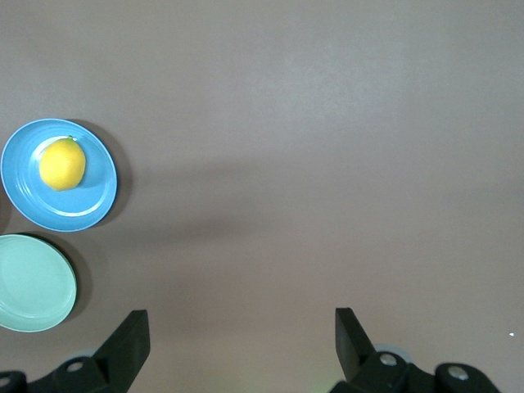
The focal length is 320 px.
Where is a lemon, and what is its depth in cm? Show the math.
Pixel: (63, 163)
Endpoints: (45, 182), (80, 147)
Apparent span = sqrt((80 - 45)^2 + (182 - 147)^2) = 49 px
Actual span: about 8.0 cm
Distance = focal length * actual span / apparent span = 320 * 8.0 / 49 = 52.2 cm
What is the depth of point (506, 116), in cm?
54.1
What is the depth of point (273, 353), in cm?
64.3
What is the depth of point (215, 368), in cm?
65.1
